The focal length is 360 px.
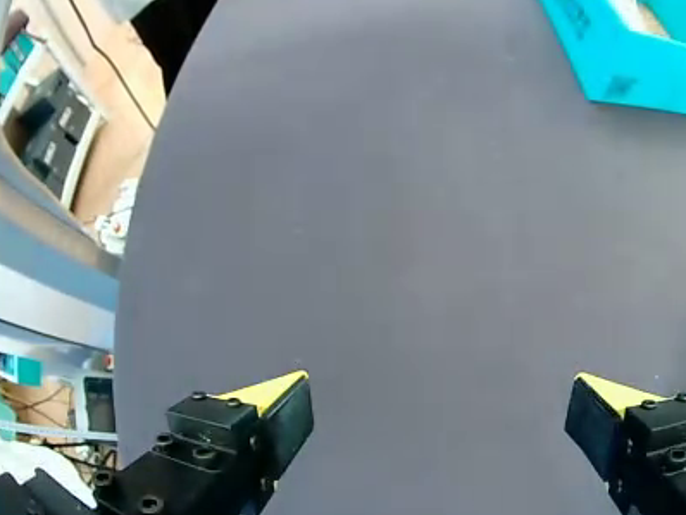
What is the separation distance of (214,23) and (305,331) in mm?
617

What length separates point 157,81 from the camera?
67.97 inches

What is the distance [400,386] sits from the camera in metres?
0.323

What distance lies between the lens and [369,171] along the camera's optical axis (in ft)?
1.318

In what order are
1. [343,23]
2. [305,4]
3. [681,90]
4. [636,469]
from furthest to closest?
[305,4] > [343,23] > [681,90] > [636,469]

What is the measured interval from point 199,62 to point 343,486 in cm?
65.0

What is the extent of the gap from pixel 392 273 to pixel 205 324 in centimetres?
21.3

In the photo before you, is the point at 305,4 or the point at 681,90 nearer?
the point at 681,90

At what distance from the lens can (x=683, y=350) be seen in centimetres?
26.2

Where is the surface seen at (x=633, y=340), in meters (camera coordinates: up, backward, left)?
(-0.093, -0.283, -0.296)

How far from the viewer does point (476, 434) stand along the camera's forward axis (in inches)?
11.57

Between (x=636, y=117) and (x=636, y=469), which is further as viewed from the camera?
(x=636, y=117)

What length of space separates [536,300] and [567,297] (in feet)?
0.115

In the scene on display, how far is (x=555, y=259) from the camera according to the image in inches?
12.97

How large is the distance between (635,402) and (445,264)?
0.947 ft

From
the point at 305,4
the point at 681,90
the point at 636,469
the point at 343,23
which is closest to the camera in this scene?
the point at 636,469

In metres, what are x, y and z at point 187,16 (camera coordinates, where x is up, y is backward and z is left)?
(0.670, -0.823, 0.512)

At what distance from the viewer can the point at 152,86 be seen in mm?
1719

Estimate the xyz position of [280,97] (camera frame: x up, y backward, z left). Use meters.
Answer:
(0.217, -0.468, 0.098)

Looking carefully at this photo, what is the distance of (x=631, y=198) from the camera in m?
0.330

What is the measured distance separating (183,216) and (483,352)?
383 millimetres

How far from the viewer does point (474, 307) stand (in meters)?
0.332

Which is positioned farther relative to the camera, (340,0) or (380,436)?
(340,0)
